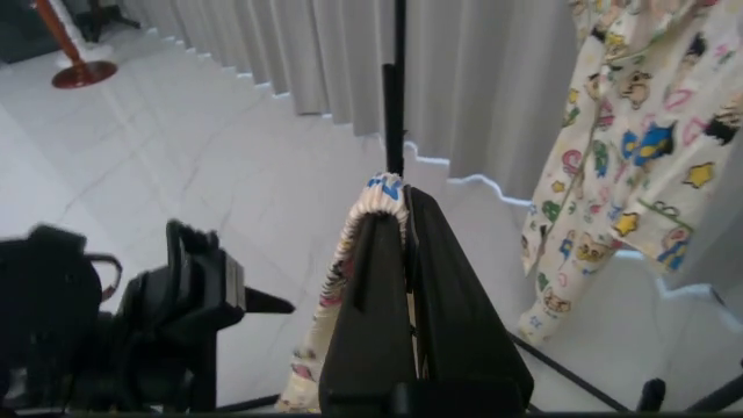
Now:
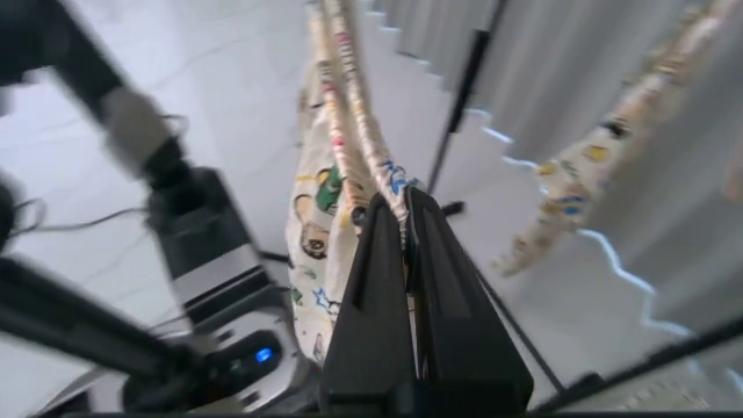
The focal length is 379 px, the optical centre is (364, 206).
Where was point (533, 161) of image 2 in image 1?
[479, 174]
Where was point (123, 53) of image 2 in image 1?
out of view
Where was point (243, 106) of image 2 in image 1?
[149, 233]
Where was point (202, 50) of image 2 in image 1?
[82, 187]
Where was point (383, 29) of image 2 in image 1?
[276, 98]
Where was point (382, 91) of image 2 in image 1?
[299, 159]
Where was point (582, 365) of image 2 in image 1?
[636, 375]
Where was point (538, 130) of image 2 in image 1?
[472, 143]
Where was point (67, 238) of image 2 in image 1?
out of view
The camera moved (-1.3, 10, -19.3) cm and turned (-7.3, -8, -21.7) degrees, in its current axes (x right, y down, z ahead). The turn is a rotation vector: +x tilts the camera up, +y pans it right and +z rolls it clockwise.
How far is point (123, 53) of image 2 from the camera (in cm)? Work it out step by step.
In image 1: out of view, so can't triangulate
Estimated depth ≈ 186.3 cm
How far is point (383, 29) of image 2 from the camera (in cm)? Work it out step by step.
In image 1: (276, 98)
Lens distortion: small
With the camera's turn undone = (276, 98) rotated by (7.3, 8, 21.7) degrees = (383, 30)
Parallax in y = 30 − 29 = 1 px, too small to triangulate
Estimated depth ≈ 229.7 cm
